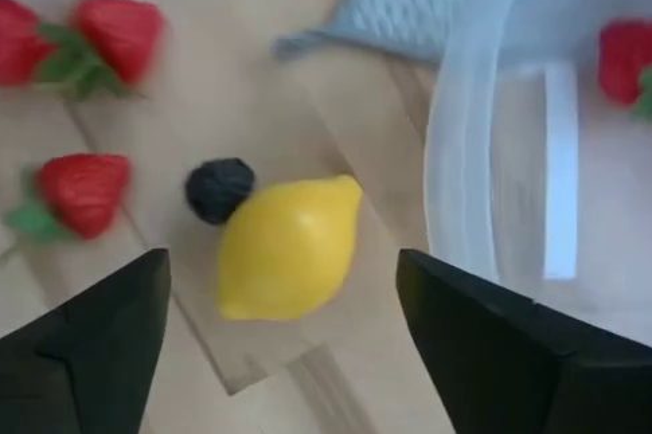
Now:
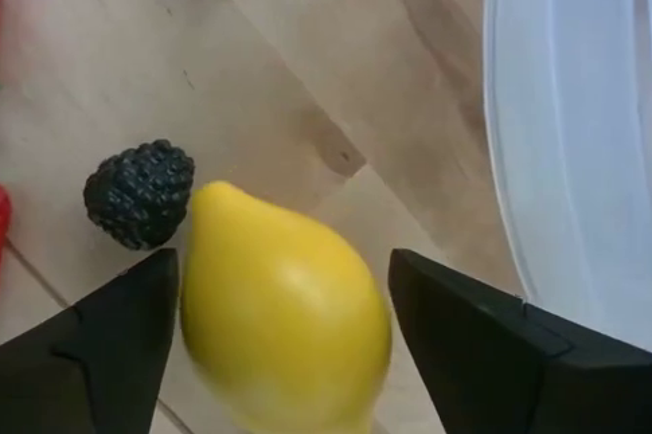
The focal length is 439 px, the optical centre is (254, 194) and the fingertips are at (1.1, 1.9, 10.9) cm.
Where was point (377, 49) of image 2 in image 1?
[379, 119]
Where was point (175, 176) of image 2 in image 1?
[244, 181]
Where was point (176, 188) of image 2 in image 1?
[245, 189]
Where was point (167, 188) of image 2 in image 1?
[240, 187]
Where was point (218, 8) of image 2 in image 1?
[283, 77]
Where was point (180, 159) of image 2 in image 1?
[248, 171]
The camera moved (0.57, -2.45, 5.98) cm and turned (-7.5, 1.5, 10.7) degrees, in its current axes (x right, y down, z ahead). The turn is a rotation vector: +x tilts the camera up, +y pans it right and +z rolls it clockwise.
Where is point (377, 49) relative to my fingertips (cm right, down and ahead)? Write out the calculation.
Same point in image 1: (379, 119)
Lens distortion: small
Corrected for the turn = (379, 119) rotated by (7.5, -1.5, -10.7) degrees = (349, 37)
Shift in x = 349 − 377 = -28 px
Pixels from centre = 349 − 254 = 95 px
Depth = (focal length × move right − pixels from centre × move ahead) / shift = (439 × 0.57 − 95 × 5.98) / (-28) = (250.23 − 568.1) / (-28) = -317.87 / (-28) = 11.4 cm
Right of the camera = (x − centre x) × depth / focal length = (377 − 254) × 11.4 / 439 = 3.2 cm
Down from the camera = (y − centre y) × depth / focal length = (49 − 194) × 11.4 / 439 = -3.8 cm
Offset = (right, down, depth) − fingertips = (3.2, -3.8, 11.4) − (1.1, 1.9, 10.9) = (2.1, -5.7, 0.5) cm
Between the fingers? no
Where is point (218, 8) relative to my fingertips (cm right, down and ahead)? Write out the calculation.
Same point in image 1: (283, 77)
Lens distortion: small
Corrected for the turn = (283, 77) rotated by (7.5, -1.5, -10.7) degrees = (244, 11)
Shift in x = 244 − 218 = 26 px
Pixels from centre = 244 − 254 = -10 px
Depth = (focal length × move right − pixels from centre × move ahead) / shift = (439 × 0.57 − (-10) × 5.98) / 26 = (250.23 − (-59.8)) / 26 = 310.03 / 26 = 11.9 cm
Right of the camera = (x − centre x) × depth / focal length = (218 − 254) × 11.9 / 439 = -1.0 cm
Down from the camera = (y − centre y) × depth / focal length = (8 − 194) × 11.9 / 439 = -5.0 cm
Offset = (right, down, depth) − fingertips = (-1.0, -5.0, 11.9) − (1.1, 1.9, 10.9) = (-2.1, -6.9, 1.0) cm
Between the fingers? no
